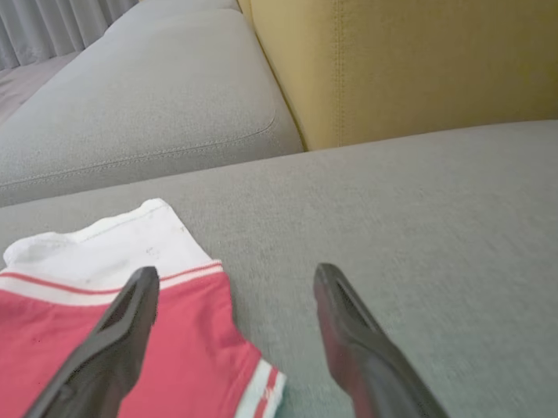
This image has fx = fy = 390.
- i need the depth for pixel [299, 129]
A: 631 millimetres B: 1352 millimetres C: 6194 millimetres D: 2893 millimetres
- A
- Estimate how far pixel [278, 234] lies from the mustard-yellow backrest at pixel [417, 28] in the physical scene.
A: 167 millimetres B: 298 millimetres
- B
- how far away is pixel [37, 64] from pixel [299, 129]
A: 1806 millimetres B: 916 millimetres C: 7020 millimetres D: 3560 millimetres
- D
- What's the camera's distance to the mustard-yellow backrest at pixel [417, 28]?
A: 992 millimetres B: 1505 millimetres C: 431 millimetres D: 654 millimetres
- C
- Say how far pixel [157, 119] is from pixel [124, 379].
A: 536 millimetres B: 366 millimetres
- A
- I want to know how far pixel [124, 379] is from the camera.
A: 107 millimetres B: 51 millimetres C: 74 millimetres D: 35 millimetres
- C
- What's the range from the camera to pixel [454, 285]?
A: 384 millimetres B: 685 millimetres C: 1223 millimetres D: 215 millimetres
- D
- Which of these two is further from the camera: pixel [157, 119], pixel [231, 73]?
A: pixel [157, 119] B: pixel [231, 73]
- B
